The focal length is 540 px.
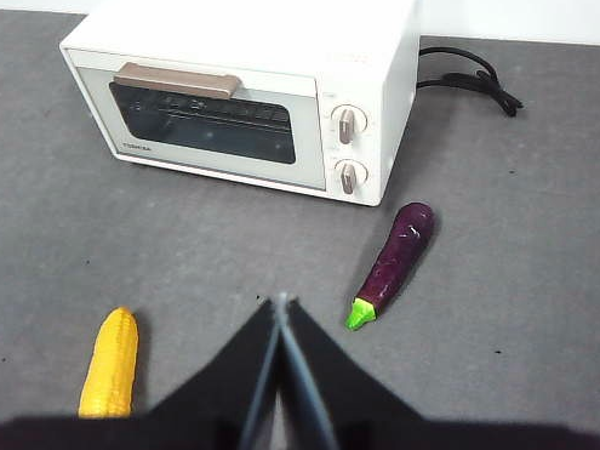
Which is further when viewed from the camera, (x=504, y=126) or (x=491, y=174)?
(x=504, y=126)

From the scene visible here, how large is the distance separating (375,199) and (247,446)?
55.1 centimetres

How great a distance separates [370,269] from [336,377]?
0.522m

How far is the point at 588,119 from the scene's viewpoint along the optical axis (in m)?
0.727

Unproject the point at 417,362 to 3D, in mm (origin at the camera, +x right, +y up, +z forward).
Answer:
(114, -132, 538)

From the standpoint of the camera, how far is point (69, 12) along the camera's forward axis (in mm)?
1030

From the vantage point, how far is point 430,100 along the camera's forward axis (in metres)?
0.780

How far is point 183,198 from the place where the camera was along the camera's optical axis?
0.700 meters

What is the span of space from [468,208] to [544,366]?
0.659 feet

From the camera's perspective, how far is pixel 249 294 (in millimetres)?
602

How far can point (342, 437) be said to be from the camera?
0.072 m

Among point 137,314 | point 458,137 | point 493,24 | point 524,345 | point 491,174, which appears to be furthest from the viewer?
point 493,24

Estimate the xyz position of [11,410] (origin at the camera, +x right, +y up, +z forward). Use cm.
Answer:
(-28.3, -18.2, 53.8)

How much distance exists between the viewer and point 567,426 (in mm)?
492

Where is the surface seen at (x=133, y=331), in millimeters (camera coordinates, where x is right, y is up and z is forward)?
(-169, -109, 558)

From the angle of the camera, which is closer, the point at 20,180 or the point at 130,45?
the point at 130,45

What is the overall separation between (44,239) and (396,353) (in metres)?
0.445

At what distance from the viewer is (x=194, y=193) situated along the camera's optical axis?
2.308ft

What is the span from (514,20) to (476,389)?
1.902ft

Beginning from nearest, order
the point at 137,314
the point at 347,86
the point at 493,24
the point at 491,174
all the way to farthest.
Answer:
1. the point at 347,86
2. the point at 137,314
3. the point at 491,174
4. the point at 493,24

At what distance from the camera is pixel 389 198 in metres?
0.673

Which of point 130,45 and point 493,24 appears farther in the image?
point 493,24

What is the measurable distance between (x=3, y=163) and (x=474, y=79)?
0.679 metres
